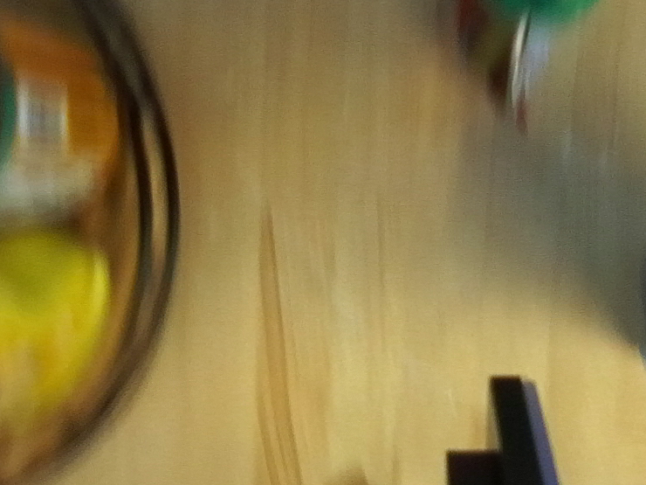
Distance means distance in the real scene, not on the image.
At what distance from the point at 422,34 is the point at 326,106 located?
1.69 inches

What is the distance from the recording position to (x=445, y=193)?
0.342m

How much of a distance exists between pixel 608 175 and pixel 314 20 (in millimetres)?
120

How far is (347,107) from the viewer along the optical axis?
1.127 feet

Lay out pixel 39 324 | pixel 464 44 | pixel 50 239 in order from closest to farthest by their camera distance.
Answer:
pixel 39 324
pixel 50 239
pixel 464 44

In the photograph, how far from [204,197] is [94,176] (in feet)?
0.192

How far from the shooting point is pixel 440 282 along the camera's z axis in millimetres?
345

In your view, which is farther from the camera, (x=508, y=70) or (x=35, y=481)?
(x=35, y=481)

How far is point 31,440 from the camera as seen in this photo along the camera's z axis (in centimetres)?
34.7

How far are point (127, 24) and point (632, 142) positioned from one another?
0.184 meters

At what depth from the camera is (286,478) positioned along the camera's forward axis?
359 millimetres

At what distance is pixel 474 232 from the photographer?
13.46 inches

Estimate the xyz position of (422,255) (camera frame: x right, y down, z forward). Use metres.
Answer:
(0.038, 0.005, 0.345)

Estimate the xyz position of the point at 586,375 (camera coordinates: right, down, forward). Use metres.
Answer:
(0.101, 0.051, 0.341)

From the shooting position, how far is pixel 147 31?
349 millimetres

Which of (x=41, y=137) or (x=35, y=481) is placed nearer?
(x=41, y=137)

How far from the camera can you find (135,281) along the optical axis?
33.8 cm

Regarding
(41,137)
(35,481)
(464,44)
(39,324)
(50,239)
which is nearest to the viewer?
(41,137)

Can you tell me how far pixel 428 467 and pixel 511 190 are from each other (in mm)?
112

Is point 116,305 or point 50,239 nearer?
point 50,239

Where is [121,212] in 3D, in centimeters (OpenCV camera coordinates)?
(-7.0, -1.0, 33.3)

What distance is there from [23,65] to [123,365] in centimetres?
12.9

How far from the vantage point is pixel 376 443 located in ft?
1.160
